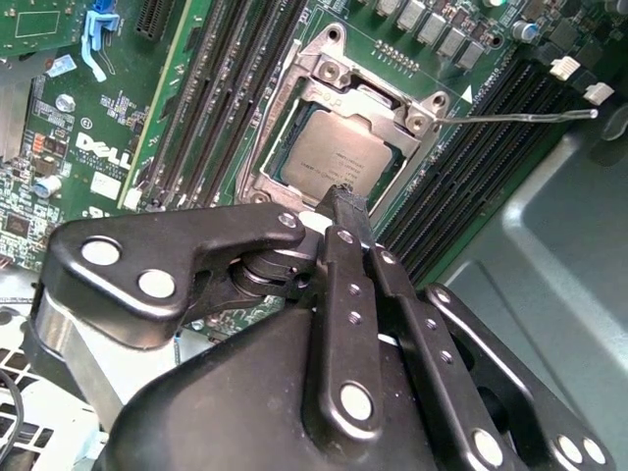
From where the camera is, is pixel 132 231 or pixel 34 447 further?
pixel 34 447

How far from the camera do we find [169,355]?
0.071m

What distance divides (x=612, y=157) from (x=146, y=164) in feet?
0.667

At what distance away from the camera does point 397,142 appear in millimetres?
178

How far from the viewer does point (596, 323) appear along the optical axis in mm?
139

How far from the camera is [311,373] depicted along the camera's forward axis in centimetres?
7.0

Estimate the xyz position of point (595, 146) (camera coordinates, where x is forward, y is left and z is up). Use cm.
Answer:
(17.5, -12.8, 3.9)

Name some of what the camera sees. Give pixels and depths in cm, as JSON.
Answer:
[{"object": "cpu cover", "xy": [326, 80], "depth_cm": 16.5}]

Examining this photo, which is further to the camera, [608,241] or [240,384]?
[608,241]

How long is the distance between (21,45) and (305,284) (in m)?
0.113

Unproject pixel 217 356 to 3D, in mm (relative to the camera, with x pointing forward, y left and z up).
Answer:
(67, 17, -21)

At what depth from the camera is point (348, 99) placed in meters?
0.169

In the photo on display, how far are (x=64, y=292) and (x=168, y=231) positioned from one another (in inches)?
0.92

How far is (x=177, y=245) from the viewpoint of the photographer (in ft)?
0.266

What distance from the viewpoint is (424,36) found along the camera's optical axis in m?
0.157

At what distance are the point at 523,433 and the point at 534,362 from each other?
0.254 ft

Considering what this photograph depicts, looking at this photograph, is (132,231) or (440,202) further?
(440,202)

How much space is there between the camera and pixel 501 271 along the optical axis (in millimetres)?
189
